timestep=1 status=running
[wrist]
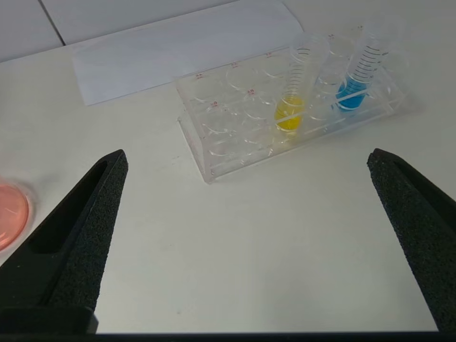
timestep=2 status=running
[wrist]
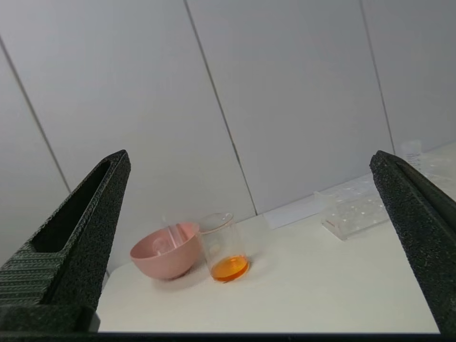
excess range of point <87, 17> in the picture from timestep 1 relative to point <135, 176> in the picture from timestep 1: 6.9 cm
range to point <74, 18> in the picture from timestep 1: 38.4 cm
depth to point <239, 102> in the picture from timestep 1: 28.2 cm
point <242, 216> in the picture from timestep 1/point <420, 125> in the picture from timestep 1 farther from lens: Point <420, 125> in the picture from timestep 1
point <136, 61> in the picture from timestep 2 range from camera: 67.6 cm
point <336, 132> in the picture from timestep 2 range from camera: 77.9 cm
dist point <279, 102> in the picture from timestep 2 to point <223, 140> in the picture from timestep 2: 16.4 cm
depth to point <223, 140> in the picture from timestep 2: 74.3 cm
